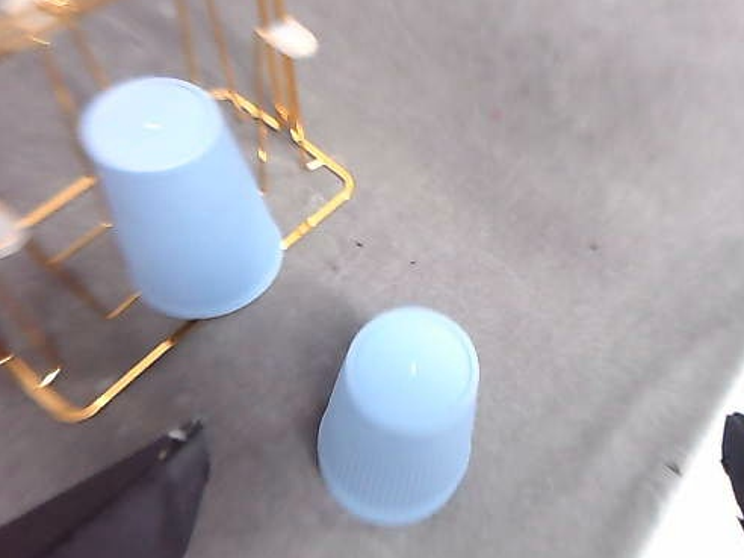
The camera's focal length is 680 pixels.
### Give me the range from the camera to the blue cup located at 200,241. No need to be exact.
Somewhere near 33 centimetres.

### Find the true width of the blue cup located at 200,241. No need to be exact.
Best guess: 7 centimetres.

